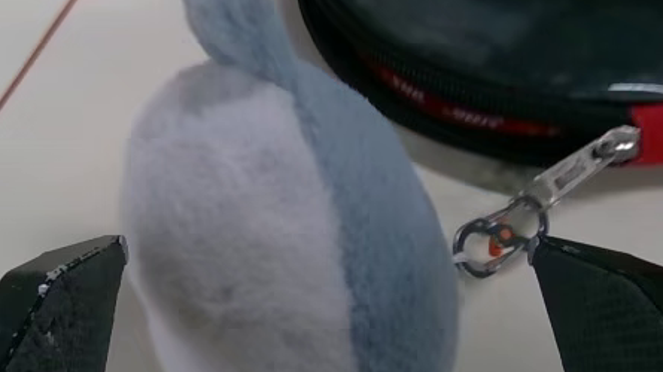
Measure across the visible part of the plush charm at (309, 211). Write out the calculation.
True size ≈ 5.4 cm
Edges: (131, 279), (415, 172)
Size in the image = sqrt((415 - 131)^2 + (279 - 172)^2) = 303 px
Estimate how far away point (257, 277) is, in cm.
9.2
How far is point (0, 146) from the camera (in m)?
0.20
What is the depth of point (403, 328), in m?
0.10
